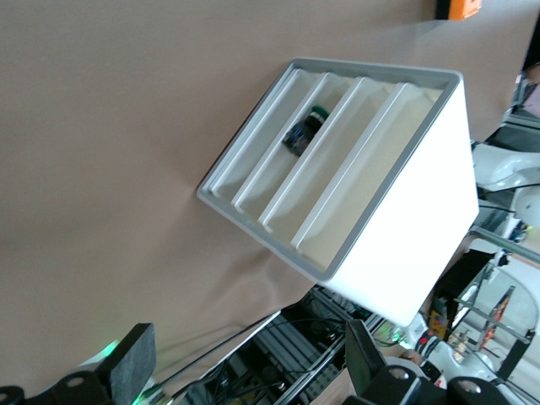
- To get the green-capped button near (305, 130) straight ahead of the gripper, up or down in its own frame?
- up
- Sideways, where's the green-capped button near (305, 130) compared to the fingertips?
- 2.3 inches right
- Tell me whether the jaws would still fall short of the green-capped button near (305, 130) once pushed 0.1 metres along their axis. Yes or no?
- yes
